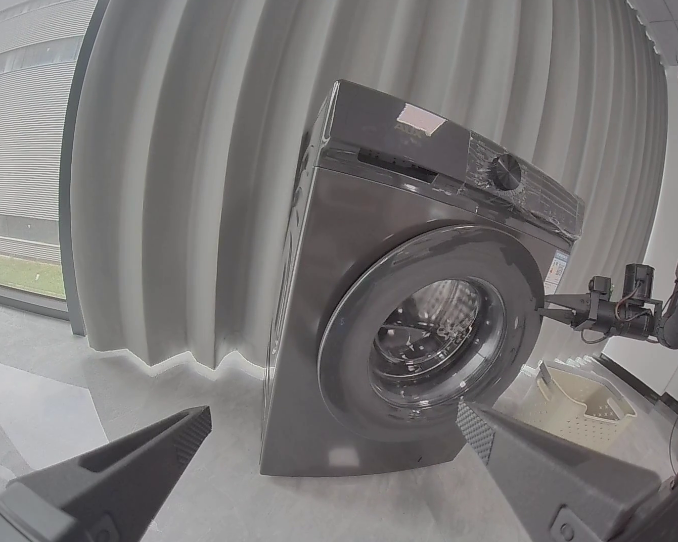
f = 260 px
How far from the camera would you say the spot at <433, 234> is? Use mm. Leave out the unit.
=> 364
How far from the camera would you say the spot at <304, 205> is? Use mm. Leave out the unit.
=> 363
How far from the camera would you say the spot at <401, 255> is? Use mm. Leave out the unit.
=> 363
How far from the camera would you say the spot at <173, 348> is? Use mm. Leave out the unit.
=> 800
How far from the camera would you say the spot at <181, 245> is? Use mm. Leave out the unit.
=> 704
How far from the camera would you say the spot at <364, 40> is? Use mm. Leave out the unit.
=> 619
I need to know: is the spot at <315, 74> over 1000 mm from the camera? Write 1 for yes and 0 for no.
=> 0
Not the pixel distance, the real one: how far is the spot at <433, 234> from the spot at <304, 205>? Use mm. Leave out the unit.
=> 187
